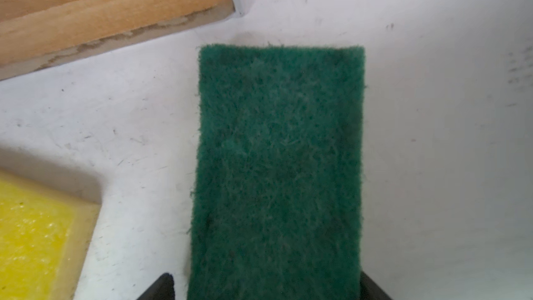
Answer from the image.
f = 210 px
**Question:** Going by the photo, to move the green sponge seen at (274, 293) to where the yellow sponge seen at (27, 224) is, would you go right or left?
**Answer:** left

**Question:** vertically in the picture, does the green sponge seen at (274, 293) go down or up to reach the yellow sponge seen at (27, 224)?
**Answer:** up

